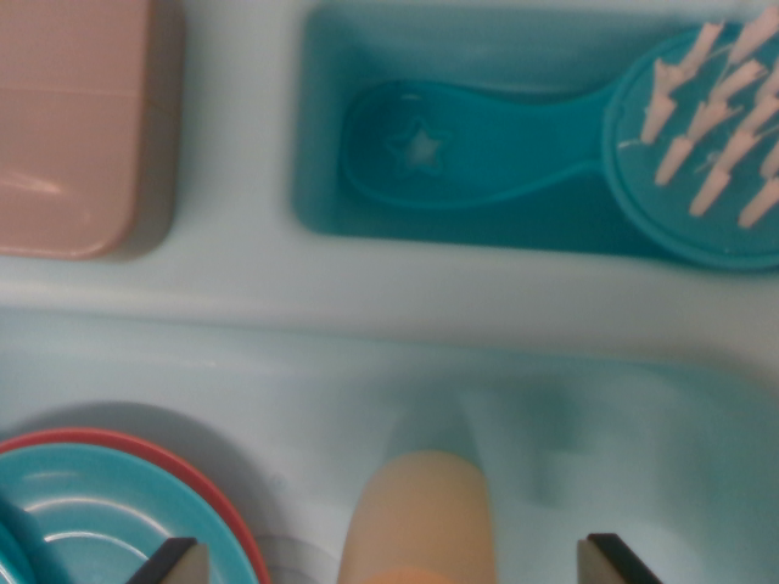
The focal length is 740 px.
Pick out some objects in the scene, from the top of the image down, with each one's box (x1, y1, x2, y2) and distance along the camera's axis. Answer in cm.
- teal toy hairbrush: [341, 6, 779, 270], 11.1 cm
- red plate: [0, 427, 270, 584], 18.2 cm
- blue toy plate: [0, 444, 257, 584], 18.0 cm

